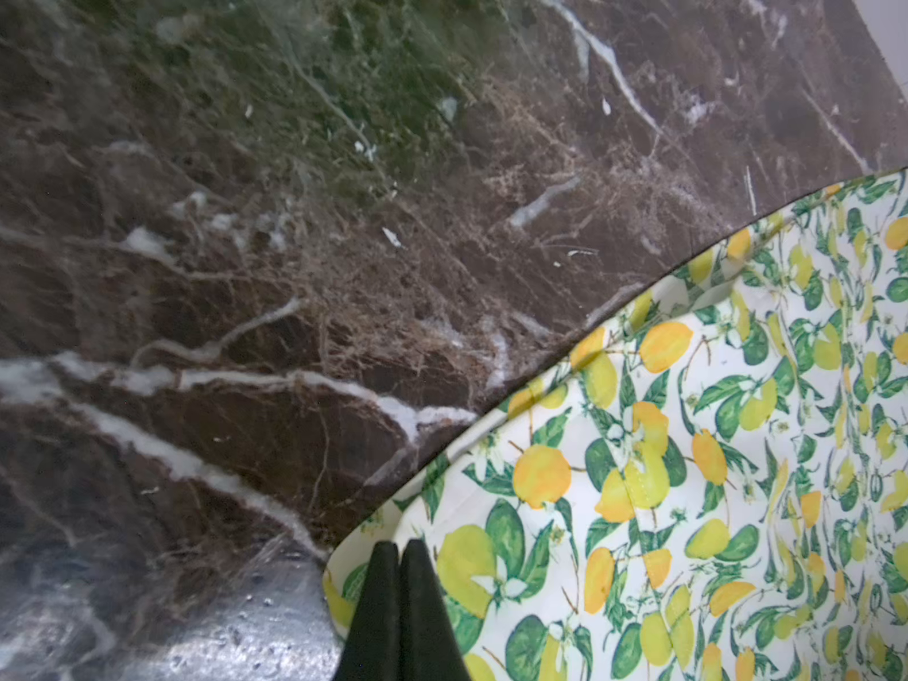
In the photo, the cloth near (675,522) is found to the right of the gripper.
Ignoring sideways offset, the cloth near (675,522) is ahead of the fingertips along the tool axis by 0.051 m.
